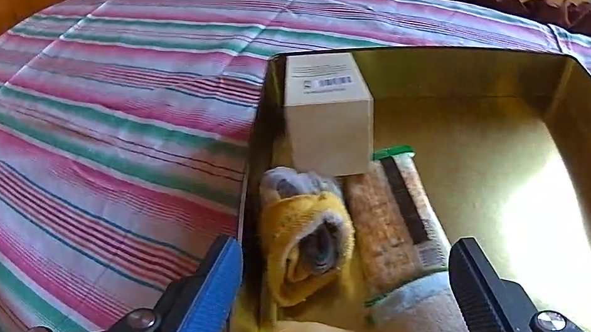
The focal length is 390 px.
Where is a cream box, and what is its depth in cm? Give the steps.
Pixel: (328, 127)
Edges: (283, 114), (372, 114)
Span in pixels = 372 - 283 = 89 px
Physical span ≈ 5.1 cm
Depth = focal length × physical span / span in pixels = 390 × 5.1 / 89 = 22.3 cm
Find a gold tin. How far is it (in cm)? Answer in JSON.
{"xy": [472, 71], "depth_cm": 31.6}
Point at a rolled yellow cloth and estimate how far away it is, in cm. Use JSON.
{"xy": [309, 247], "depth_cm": 18.4}
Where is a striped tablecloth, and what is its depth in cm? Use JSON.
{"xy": [96, 89], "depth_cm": 34.9}
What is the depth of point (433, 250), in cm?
19.7
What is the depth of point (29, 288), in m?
0.18
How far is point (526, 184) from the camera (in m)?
0.26
